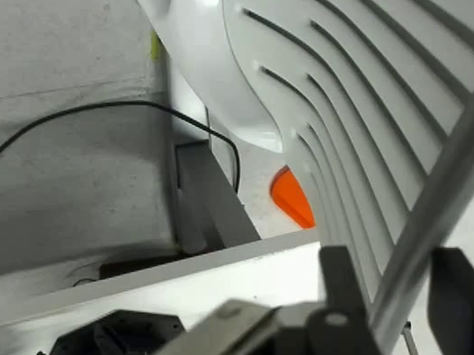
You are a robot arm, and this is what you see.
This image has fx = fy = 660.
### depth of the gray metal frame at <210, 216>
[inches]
approximately 42 in

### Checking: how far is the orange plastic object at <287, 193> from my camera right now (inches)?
approximately 58 in

